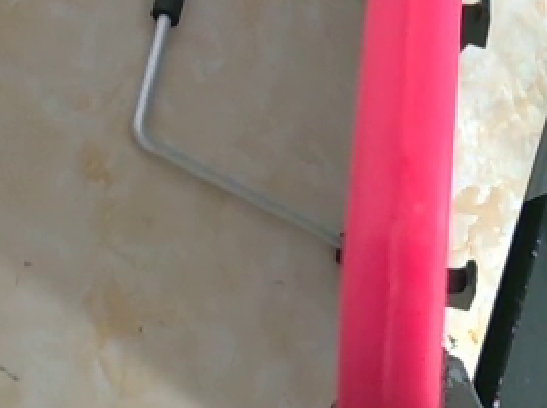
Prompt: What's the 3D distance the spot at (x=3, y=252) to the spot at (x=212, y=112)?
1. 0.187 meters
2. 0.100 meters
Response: 2.

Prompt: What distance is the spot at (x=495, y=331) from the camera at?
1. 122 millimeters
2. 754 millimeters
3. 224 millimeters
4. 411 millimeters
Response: 4.

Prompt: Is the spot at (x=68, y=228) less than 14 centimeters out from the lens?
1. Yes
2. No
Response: 2.

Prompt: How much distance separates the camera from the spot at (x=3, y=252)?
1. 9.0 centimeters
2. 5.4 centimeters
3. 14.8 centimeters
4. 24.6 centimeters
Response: 4.

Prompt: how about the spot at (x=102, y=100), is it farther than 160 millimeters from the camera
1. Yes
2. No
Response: 1.

